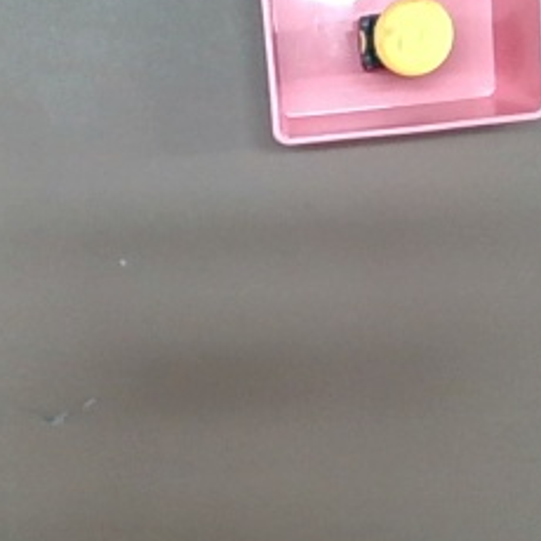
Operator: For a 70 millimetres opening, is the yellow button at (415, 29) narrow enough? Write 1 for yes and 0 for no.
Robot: 1
